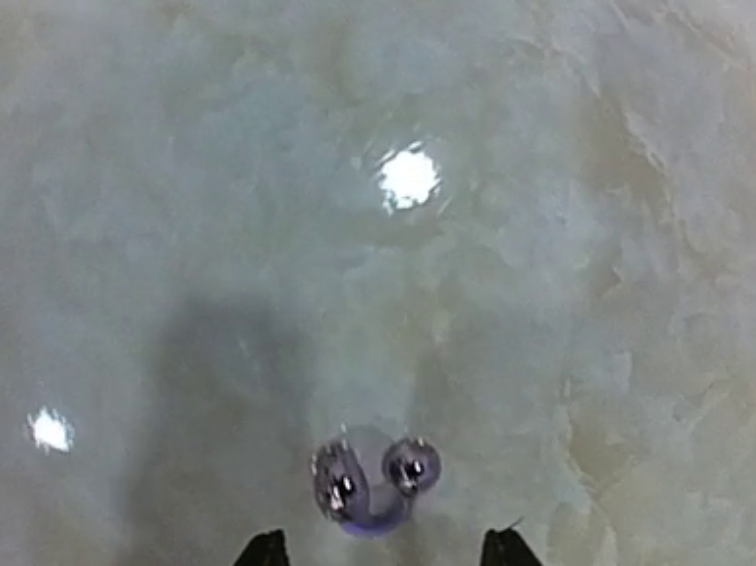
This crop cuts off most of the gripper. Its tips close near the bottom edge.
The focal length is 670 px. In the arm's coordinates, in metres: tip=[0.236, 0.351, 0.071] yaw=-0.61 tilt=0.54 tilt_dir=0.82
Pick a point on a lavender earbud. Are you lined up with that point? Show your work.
Lavender earbud: at (370, 480)
Spot straight below the gripper: (362, 462)
Error right in the image ≈ 0.002 m
Error up in the image ≈ -0.005 m
Image right, in the arm's axes = (cos(yaw), sin(yaw)) = (cos(-0.61), sin(-0.61)) = (0.820, -0.573)
Image up, in the arm's axes = (-sin(yaw), cos(yaw)) = (0.573, 0.820)
Move = error right × image right + error up × image up = 0.002 × (0.820, -0.573) + (-0.005) × (0.573, 0.820) = (-0.001, -0.005) m
New position = tip + move = (0.236, 0.351) + (-0.001, -0.005) = (0.235, 0.346) m
Distance to move = √((-0.001)² + (-0.005)²) = 0.005 m
Lined up (within 0.02 m)? 0.005 < 0.02, so yes
